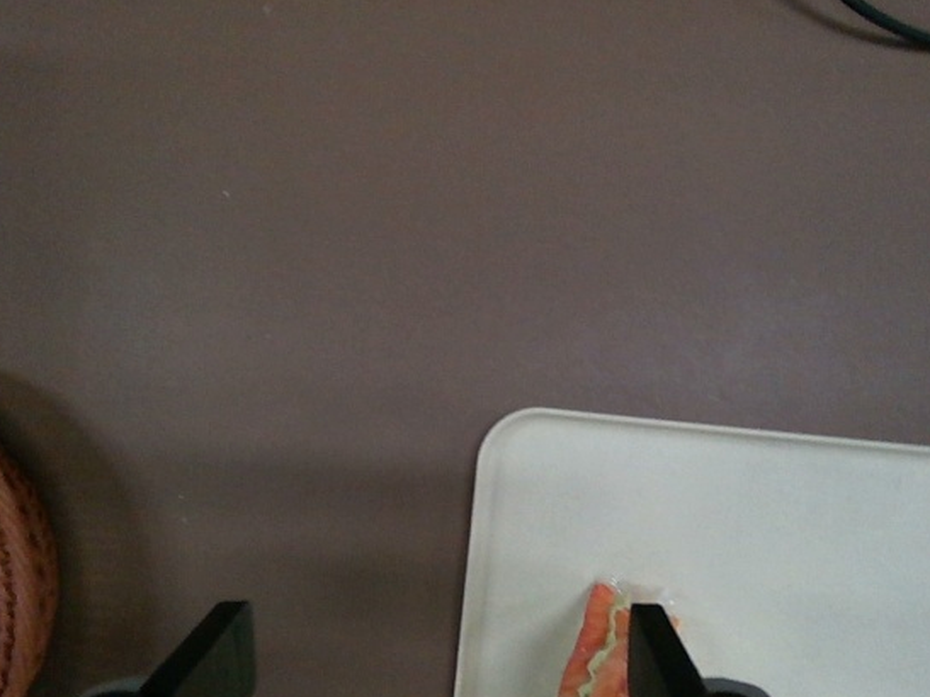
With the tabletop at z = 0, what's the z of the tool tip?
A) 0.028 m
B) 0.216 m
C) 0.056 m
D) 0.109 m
B
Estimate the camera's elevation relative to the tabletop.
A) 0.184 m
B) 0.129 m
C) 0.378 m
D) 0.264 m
C
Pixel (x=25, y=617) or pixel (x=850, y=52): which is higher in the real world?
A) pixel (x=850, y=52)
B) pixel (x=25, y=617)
B
